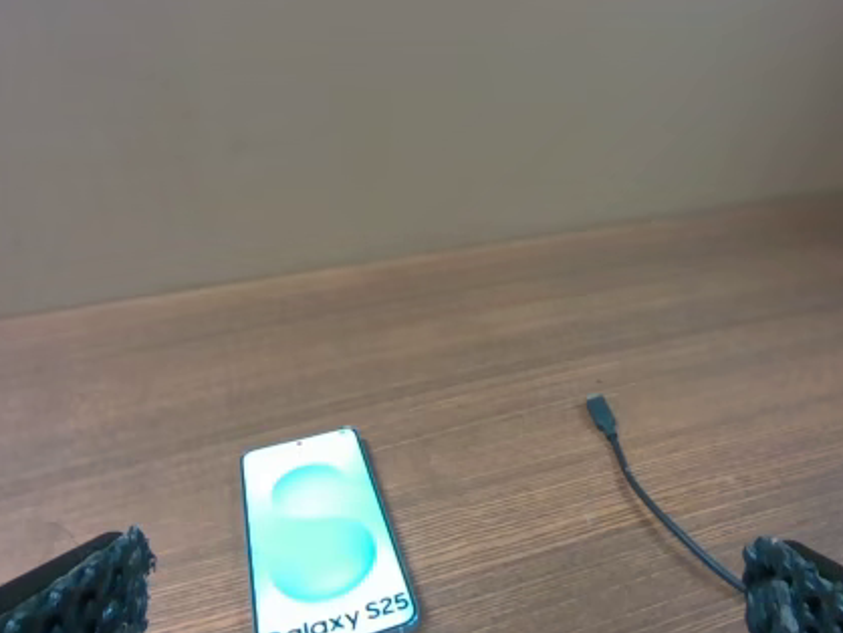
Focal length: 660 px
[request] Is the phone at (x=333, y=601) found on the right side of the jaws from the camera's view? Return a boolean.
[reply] false
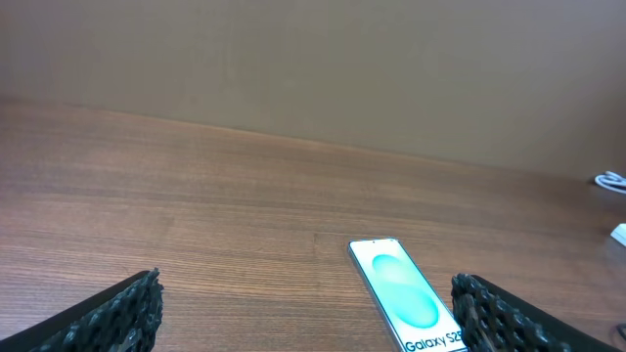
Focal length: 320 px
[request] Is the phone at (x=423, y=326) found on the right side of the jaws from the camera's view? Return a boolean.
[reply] true
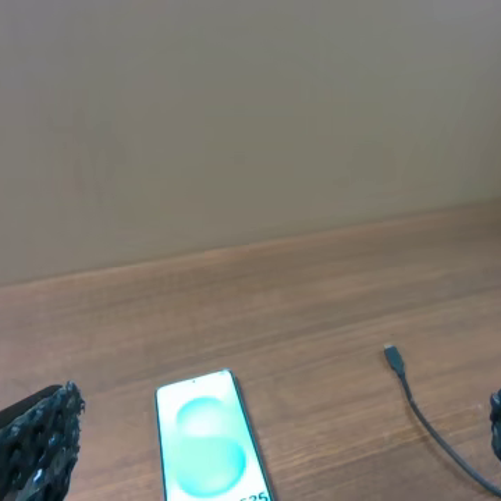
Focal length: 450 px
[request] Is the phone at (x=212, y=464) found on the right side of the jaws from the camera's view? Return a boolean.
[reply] false
